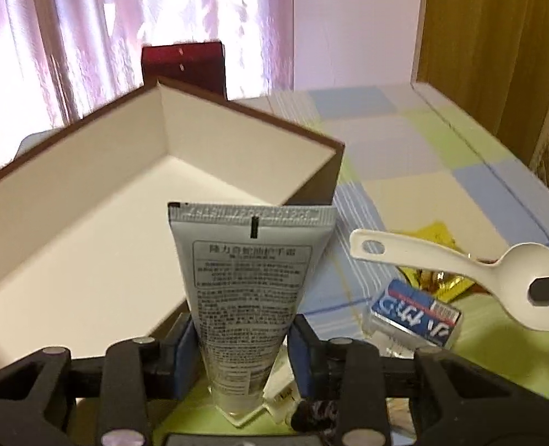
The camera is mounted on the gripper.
At what distance from the camera does the spot at pixel (323, 372) appear, in cm? Answer: 9.6 centimeters
Nearer to camera: the spot at pixel (93, 387), or the spot at pixel (283, 316)? Answer: the spot at pixel (93, 387)
Which one's nearer, the spot at pixel (484, 236) or the spot at pixel (360, 175)? Answer: the spot at pixel (484, 236)
Could you estimate how far the spot at pixel (276, 76) is from the camera, in cm? Answer: 154.5 centimeters
